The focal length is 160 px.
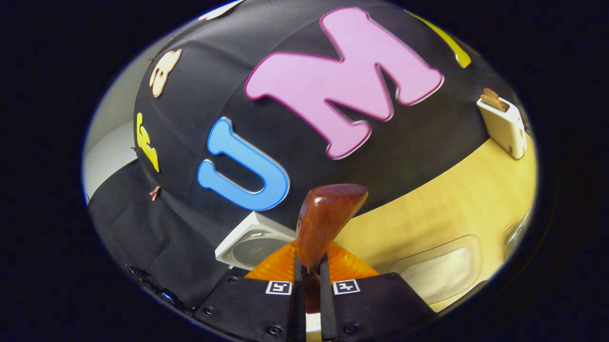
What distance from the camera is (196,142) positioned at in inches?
14.12

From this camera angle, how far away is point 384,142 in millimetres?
317

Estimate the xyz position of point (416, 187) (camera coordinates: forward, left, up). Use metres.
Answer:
(0.426, -0.385, -0.048)

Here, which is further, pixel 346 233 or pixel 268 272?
pixel 346 233

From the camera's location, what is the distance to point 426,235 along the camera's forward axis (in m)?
0.306

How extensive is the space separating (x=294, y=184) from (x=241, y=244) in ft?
0.767

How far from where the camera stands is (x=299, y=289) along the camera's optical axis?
0.065 m

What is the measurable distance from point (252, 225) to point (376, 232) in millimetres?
445

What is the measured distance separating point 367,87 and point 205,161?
465mm

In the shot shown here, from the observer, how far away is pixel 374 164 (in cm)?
36.8

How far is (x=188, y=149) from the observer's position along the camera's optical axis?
0.362 meters

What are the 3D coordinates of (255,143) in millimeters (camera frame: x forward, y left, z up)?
(346, 120, 86)

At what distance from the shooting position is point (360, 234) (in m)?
0.547

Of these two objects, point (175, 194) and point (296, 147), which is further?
point (175, 194)

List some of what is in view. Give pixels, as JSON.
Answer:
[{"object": "chopstick holder", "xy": [504, 126]}, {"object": "table", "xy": [442, 213]}]

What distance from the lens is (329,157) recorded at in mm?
357

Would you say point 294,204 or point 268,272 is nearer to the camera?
point 268,272

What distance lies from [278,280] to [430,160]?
48.9 centimetres
